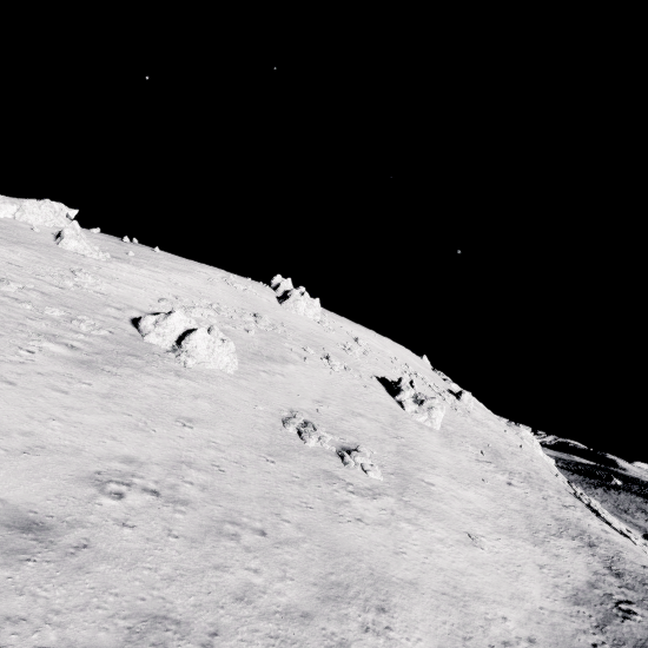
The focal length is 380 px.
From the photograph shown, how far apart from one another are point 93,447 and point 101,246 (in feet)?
115

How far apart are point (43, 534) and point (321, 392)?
22934mm

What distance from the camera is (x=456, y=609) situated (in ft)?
50.1

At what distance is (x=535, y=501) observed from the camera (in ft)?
107

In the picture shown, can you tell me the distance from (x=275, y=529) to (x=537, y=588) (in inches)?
586

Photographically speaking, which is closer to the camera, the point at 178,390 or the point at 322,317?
the point at 178,390

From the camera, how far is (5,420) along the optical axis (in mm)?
13351

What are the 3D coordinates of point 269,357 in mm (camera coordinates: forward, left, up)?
(33542, 4866, -2989)

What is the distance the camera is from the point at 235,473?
16655 millimetres

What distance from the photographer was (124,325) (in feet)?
85.6

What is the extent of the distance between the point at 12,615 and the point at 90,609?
1.48 m

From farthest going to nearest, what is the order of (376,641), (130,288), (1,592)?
(130,288), (376,641), (1,592)

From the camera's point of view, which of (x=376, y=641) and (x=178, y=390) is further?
(x=178, y=390)

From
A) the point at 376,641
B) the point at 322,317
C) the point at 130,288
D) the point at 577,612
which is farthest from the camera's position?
the point at 322,317

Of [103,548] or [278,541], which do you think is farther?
[278,541]

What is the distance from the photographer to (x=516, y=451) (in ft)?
166

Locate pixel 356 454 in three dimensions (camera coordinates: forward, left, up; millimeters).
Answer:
(23512, -1990, -8021)

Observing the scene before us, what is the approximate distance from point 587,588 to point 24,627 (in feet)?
86.7

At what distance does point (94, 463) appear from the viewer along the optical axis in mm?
13343

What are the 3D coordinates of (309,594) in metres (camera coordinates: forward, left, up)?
(12.45, 0.48, -8.71)

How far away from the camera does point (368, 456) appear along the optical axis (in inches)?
944

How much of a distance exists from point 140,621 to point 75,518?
3571mm

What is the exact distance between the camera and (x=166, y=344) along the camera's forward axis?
25762 mm
